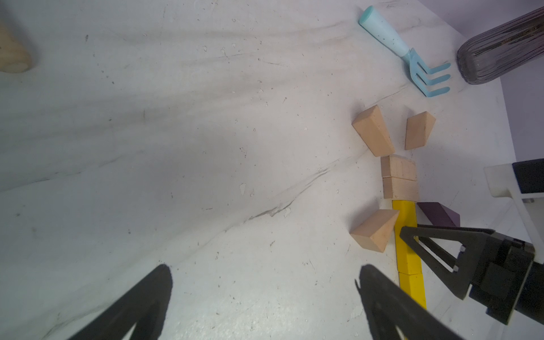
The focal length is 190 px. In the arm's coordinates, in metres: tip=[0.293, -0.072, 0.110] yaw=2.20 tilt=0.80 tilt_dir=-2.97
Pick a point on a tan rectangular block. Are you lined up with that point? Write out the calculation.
Tan rectangular block: at (399, 188)
Where the gripper would land if it went straight down: (226, 247)
Error right in the image ≈ 0.241 m
Error up in the image ≈ 0.061 m
Image right, in the arm's axes = (cos(yaw), sin(yaw)) = (cos(2.20), sin(2.20)) = (-0.589, 0.808)
Image up, in the arm's axes = (-sin(yaw), cos(yaw)) = (-0.808, -0.589)
Move = error right * image right + error up * image up = 0.241 * (-0.589, 0.808) + 0.061 * (-0.808, -0.589) = (-0.191, 0.159) m
New position = tip + move = (0.293, -0.072) + (-0.191, 0.159) = (0.102, 0.087) m
Distance to move = sqrt((-0.191)^2 + 0.159^2) = 0.249 m
Lined up (within 0.02 m)? 0.249 >= 0.02, so no
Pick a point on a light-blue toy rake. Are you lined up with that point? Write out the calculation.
Light-blue toy rake: at (373, 21)
Where the gripper would land if it went straight down: (226, 247)
Error right in the image ≈ 0.214 m
Error up in the image ≈ 0.308 m
Image right, in the arm's axes = (cos(yaw), sin(yaw)) = (cos(2.20), sin(2.20)) = (-0.589, 0.808)
Image up, in the arm's axes = (-sin(yaw), cos(yaw)) = (-0.808, -0.589)
Move = error right * image right + error up * image up = 0.214 * (-0.589, 0.808) + 0.308 * (-0.808, -0.589) = (-0.375, -0.008) m
New position = tip + move = (0.293, -0.072) + (-0.375, -0.008) = (-0.082, -0.080) m
Distance to move = sqrt((-0.375)^2 + (-0.008)^2) = 0.375 m
Lined up (within 0.02 m)? 0.375 >= 0.02, so no
